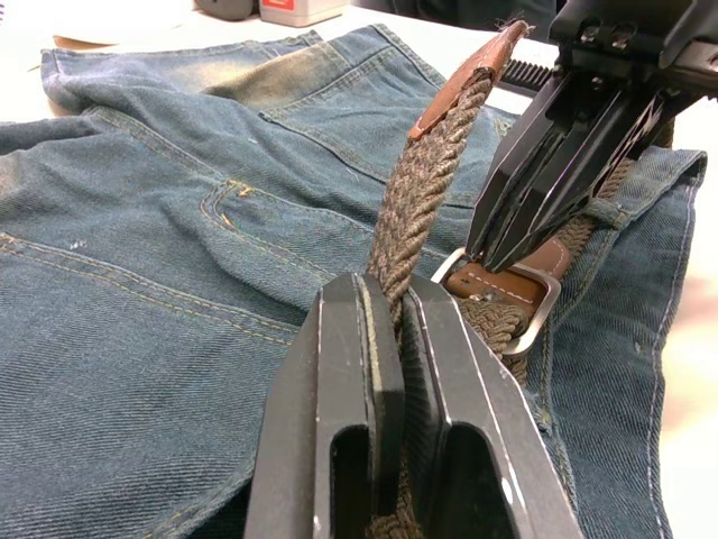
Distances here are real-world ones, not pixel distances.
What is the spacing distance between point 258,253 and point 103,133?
157 millimetres

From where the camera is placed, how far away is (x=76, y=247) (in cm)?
21.8

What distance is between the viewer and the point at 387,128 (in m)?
0.330

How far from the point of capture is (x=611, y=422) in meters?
0.158

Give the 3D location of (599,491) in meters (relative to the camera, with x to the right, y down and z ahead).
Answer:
(0.078, 0.071, 0.140)

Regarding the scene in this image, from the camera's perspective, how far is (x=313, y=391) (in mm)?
62

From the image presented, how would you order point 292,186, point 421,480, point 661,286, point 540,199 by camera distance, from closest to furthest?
point 421,480, point 540,199, point 661,286, point 292,186

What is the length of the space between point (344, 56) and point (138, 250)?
26.7 centimetres

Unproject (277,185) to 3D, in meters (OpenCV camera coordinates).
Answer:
(-0.046, -0.048, 0.257)

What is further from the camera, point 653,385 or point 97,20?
point 97,20

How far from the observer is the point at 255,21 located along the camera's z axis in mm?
605

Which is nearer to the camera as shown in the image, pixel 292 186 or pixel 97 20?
pixel 292 186

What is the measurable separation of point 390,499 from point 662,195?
0.258m

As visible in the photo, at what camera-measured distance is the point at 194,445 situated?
14.8cm

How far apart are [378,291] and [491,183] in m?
0.097

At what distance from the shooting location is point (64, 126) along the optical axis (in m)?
0.281

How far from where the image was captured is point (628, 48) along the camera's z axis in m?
0.135

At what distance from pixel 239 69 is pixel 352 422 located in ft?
1.486

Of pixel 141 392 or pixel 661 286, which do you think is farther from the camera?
pixel 661 286

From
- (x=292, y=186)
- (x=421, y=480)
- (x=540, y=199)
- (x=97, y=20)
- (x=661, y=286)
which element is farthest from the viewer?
(x=97, y=20)

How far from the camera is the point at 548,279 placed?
0.179 metres

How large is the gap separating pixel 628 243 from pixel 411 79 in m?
0.256

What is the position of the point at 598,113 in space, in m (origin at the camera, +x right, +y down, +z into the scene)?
(0.083, -0.053, 0.150)
